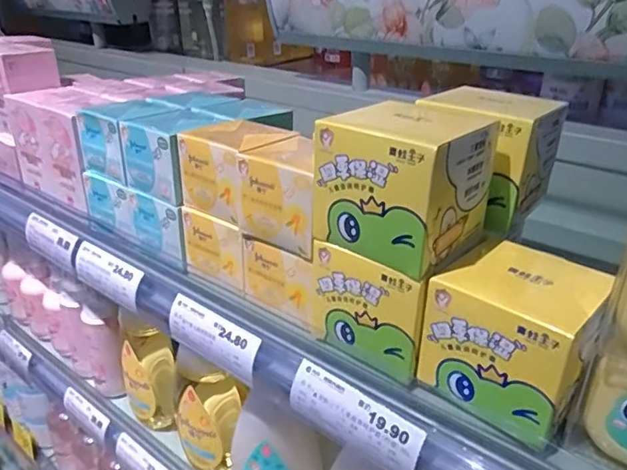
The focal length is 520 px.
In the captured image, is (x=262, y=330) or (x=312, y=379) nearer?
(x=312, y=379)

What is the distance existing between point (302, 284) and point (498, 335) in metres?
0.13

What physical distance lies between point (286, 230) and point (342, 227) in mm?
46

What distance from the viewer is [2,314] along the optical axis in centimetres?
77.3

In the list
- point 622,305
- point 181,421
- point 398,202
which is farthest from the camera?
point 181,421

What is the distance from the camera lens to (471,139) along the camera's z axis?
0.27 meters

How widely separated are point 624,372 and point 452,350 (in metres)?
0.08

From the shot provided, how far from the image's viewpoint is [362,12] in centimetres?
67.3

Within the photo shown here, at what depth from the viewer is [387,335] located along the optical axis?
30.1cm

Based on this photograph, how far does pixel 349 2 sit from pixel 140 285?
46.0 centimetres

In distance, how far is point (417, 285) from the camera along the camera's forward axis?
0.904 feet

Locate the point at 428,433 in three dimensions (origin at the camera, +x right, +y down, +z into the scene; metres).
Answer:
(0.063, 0.108, 0.285)

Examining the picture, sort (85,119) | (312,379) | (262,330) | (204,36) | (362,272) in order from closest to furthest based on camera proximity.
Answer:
1. (362,272)
2. (312,379)
3. (262,330)
4. (85,119)
5. (204,36)

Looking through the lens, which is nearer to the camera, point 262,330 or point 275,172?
point 275,172

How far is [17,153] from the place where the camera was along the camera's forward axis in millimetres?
531

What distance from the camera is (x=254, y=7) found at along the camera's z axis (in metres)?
1.07

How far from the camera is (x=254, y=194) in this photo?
0.33m

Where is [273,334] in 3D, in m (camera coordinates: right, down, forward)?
(-0.028, 0.069, 0.362)

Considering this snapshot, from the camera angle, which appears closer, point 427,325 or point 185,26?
point 427,325

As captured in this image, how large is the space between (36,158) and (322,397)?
0.37 m

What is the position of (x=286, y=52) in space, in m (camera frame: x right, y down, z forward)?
(-0.057, -0.393, 1.125)

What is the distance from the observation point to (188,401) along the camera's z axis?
0.51 m

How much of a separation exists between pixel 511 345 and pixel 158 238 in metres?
0.28
